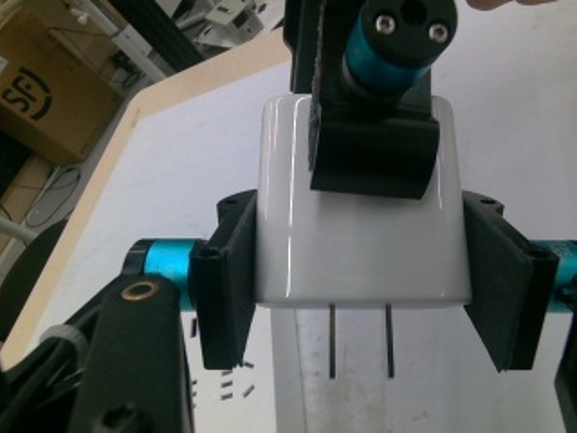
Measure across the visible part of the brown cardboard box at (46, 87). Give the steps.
Physical span ≈ 58.7 cm
Edge pixels: (6, 131), (75, 57)
Span in pixels = √((75 − 6)² + (131 − 57)²) = 101 px
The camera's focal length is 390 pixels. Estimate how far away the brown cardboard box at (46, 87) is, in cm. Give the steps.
Distance = focal length × physical span / span in pixels = 390 × 58.7 / 101 = 226.7 cm
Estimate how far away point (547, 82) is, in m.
0.255
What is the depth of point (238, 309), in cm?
8.1
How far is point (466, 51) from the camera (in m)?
0.306
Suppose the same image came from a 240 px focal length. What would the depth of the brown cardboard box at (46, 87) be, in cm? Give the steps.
Distance = focal length × physical span / span in pixels = 240 × 58.7 / 101 = 139.5 cm
